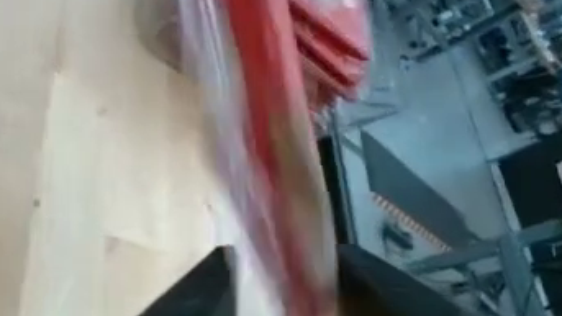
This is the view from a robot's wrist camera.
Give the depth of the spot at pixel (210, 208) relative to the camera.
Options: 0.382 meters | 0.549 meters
0.382 meters
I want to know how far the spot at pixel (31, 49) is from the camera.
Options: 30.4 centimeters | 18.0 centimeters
30.4 centimeters
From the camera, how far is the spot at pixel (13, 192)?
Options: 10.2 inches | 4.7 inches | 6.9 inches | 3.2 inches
10.2 inches
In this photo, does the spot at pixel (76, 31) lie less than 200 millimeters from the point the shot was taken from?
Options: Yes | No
No
